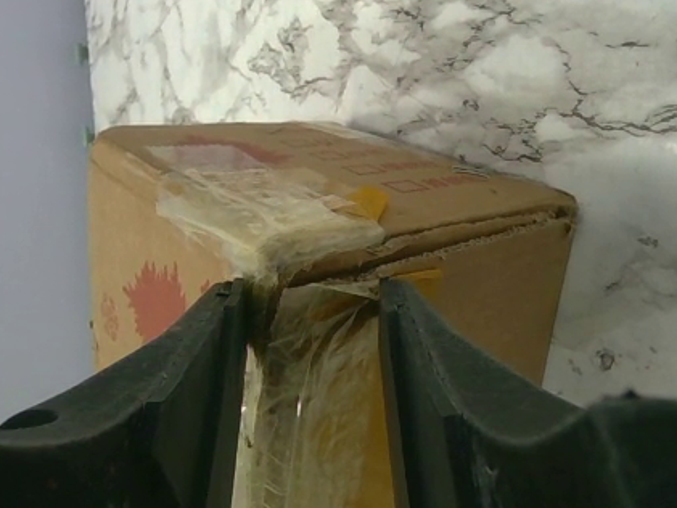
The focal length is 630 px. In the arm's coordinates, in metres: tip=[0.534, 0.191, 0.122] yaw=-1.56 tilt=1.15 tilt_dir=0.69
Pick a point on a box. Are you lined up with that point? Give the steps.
Box: pixel (312, 211)
Going straight down, the gripper lands at: (495, 266)
Error right in the image ≈ -0.008 m
Error up in the image ≈ 0.019 m
Image right, in the arm's axes = (cos(yaw), sin(yaw)) = (cos(-1.56), sin(-1.56)) = (0.011, -1.000)
Image up, in the arm's axes = (-sin(yaw), cos(yaw)) = (1.000, 0.011)
Move = error right × image right + error up × image up = -0.008 × (0.011, -1.000) + 0.019 × (1.000, 0.011) = (0.019, 0.008) m
Target = tip + move = (0.534, 0.191) + (0.019, 0.008) = (0.553, 0.199) m
Distance to move = √(0.019² + 0.008²) = 0.021 m
Lined up (within 0.02 m)? 0.021 ≥ 0.02, so no
